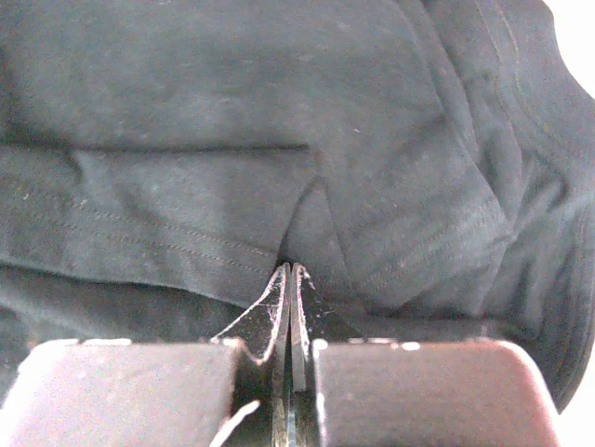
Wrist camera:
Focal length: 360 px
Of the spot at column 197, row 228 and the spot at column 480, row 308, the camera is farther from the spot at column 480, row 308.
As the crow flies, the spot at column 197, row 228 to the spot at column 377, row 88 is 9.2 cm.
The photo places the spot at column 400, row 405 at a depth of 3.1 cm.
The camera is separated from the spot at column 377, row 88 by 14.9 cm.
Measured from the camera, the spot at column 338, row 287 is 15.5 cm away.
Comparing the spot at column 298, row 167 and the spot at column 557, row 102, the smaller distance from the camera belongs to the spot at column 298, row 167.
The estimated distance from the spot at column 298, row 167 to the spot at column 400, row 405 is 12.0 cm.
